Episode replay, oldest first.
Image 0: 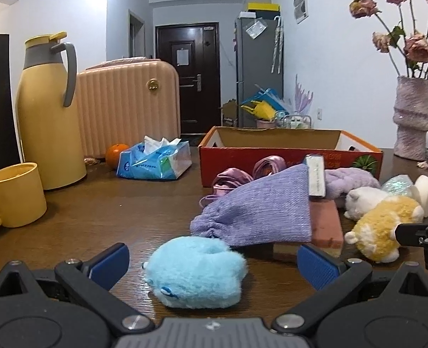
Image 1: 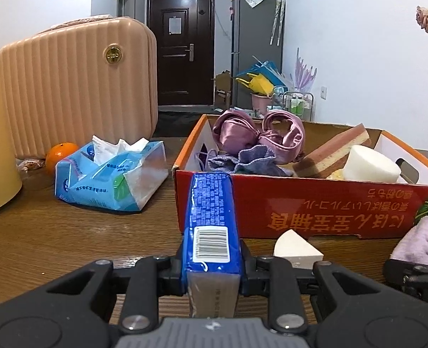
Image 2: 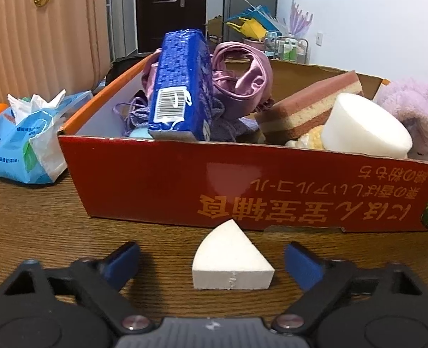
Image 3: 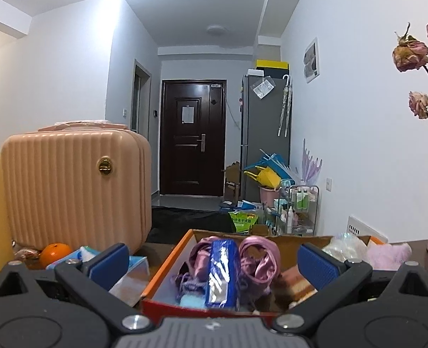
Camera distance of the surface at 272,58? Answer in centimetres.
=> 338.2
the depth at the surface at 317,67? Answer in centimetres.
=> 187.9
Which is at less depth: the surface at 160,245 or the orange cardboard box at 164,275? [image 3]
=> orange cardboard box at 164,275
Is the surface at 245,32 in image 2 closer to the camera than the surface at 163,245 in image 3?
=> no
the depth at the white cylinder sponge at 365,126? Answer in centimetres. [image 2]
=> 12.7
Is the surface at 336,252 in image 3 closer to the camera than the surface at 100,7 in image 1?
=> yes
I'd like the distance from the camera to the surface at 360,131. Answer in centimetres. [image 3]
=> 126.4
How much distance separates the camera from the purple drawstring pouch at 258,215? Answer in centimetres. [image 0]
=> 24.7
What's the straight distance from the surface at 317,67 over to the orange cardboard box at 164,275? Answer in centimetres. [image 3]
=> 207.0
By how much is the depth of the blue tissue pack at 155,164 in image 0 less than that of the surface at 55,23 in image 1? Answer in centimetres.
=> 147.9
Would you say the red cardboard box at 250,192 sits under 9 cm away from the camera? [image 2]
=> no
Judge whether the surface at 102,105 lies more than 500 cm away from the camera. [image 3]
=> no
